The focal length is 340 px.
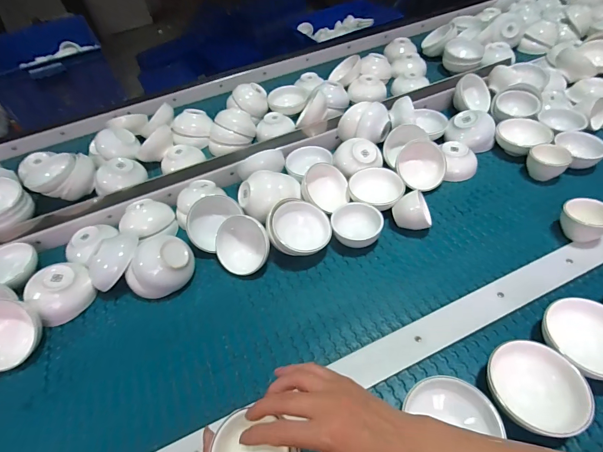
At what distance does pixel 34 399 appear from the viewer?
1.753 feet

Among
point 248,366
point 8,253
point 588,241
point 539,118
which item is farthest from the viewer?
point 539,118

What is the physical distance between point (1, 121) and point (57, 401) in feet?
5.02

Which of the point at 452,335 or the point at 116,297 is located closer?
the point at 452,335

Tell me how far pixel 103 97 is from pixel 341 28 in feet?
4.26

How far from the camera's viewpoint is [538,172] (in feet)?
2.45

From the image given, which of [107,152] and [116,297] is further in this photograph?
[107,152]

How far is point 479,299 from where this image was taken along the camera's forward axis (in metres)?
0.58

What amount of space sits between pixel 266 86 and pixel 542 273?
921 millimetres

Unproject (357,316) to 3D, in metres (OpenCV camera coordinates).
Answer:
(0.097, 0.155, 0.585)

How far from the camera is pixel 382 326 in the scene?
57.1 centimetres

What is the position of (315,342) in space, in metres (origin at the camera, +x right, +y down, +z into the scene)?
(0.022, 0.193, 0.560)

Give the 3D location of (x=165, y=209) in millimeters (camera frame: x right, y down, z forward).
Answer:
(-302, -37, 747)

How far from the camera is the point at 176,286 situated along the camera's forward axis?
62.5cm

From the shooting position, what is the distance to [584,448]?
443 millimetres

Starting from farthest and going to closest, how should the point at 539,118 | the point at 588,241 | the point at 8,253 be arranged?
the point at 539,118 > the point at 8,253 > the point at 588,241

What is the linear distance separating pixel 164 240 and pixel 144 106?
2.165ft

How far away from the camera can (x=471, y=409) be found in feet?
1.45

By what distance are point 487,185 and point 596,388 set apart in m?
0.43

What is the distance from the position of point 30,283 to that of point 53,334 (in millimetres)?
101

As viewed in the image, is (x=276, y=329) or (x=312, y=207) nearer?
(x=276, y=329)

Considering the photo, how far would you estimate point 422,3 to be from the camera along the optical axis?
75.18 inches

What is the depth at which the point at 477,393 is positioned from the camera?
1.462ft
